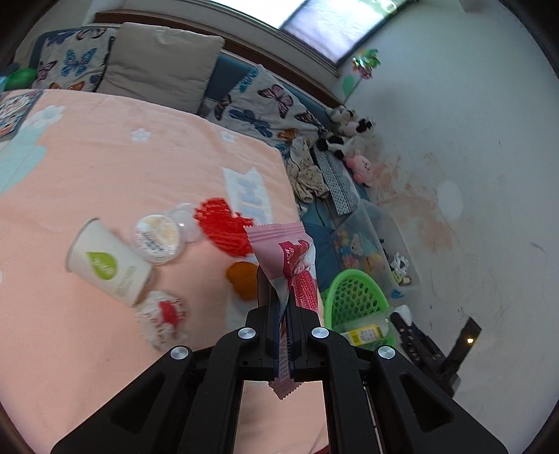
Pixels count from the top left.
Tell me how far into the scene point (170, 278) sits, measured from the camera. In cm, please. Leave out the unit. 23.8
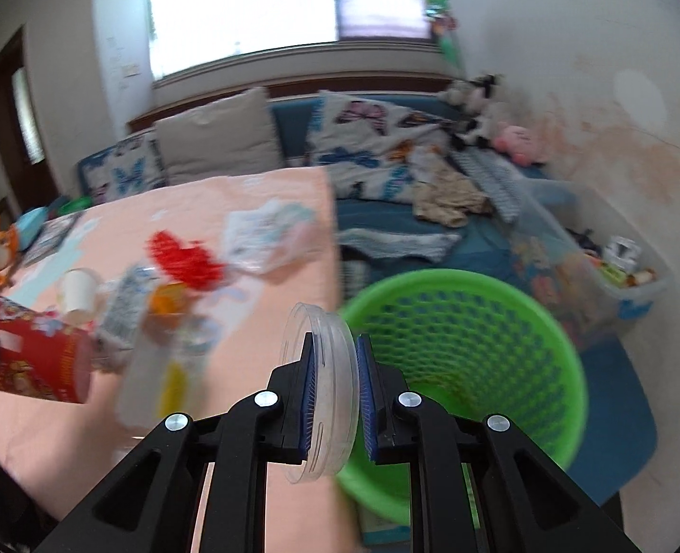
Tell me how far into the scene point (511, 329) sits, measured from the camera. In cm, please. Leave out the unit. 30.3
